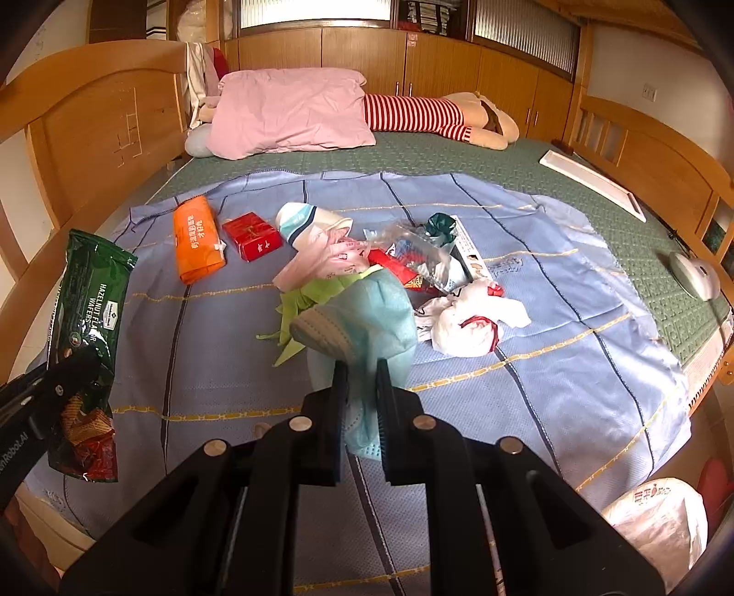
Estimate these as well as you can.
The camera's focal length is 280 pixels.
[request] Which one is more in the foreground, the crumpled light blue face mask at (376, 312) or the spot at (415, 371)? Format: JSON
[reply] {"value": "crumpled light blue face mask at (376, 312)"}
[request] Can you tell how far the orange pack at (195, 239) is from the camera, in millimeters? Format: JSON
[reply] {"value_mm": 333}
[request] Looking at this photo, is the pink bag at (330, 262) or the striped plush toy at (436, 115) farther from where the picture was taken? Format: JSON
[reply] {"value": "striped plush toy"}
[request] Is the gap between the camera and the spot at (225, 427) smaller than 100 mm? Format: JSON
[reply] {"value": false}
[request] Find the difference in distance from the camera, the spot at (586, 276) versus the spot at (201, 314). [millimeters] Format: JSON
[reply] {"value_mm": 73}
[request] Measure the straight-line distance from the pink bag at (330, 262) to the red box at (253, 236). [millimeters] Format: JSON
[reply] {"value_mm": 139}
[request] Depth to the pink pillow at (289, 115), please. [millimeters] Format: JSON
[reply] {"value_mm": 671}
